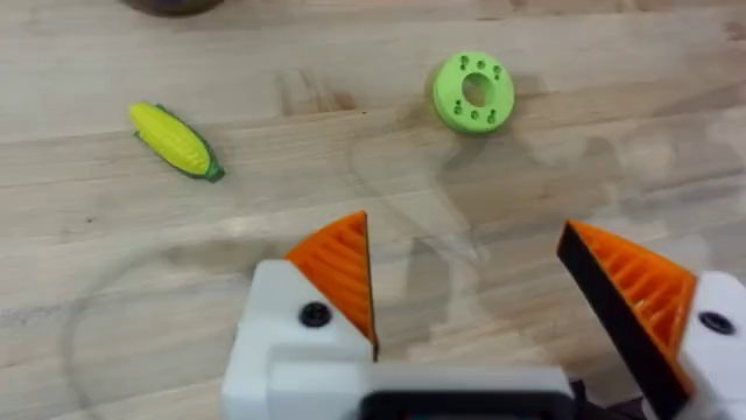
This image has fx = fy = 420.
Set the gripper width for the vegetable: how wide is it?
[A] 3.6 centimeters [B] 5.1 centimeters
A
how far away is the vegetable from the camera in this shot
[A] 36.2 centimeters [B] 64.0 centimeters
A
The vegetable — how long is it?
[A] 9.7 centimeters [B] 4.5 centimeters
A
